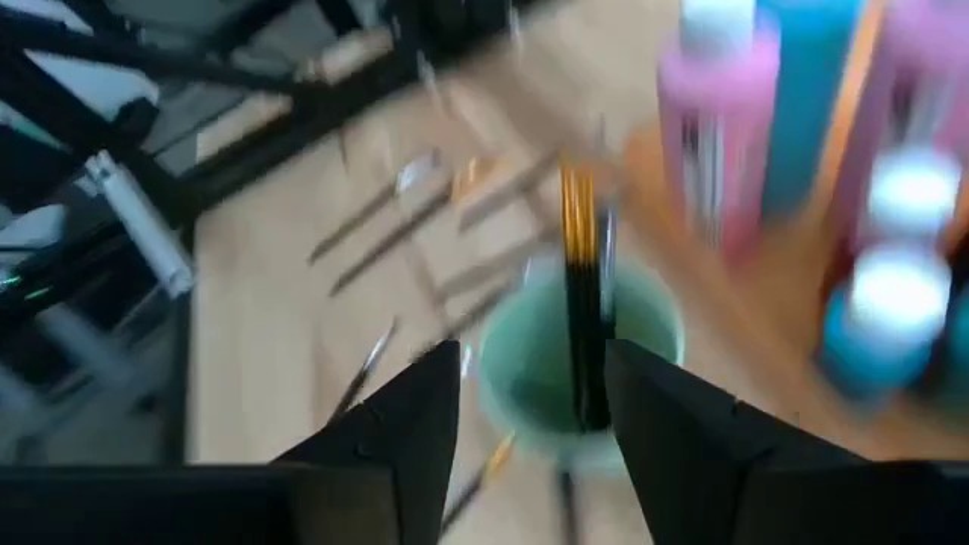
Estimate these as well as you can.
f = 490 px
(1) When passing the teal bottle @ (819, 21) over to the thin brush @ (492, 468), does the object travel rightward in the photo?
[1] no
[2] yes
Solution: 1
(2) With a dark bar growing down from the image's top, would the teal bottle @ (819, 21) stay uncovered longer than the thin brush @ (492, 468)?
[1] yes
[2] no
Solution: 2
(3) If the gripper were lined up over the cup @ (523, 353) but meant to reach the teal bottle @ (819, 21), which way should it shift in the image, left or right?
[1] right
[2] left
Solution: 1
(4) Viewing this photo on a small screen that starts at the top and scrolls down, which of the teal bottle @ (819, 21) or the thin brush @ (492, 468) comes into view last?
[1] the teal bottle
[2] the thin brush
Solution: 2
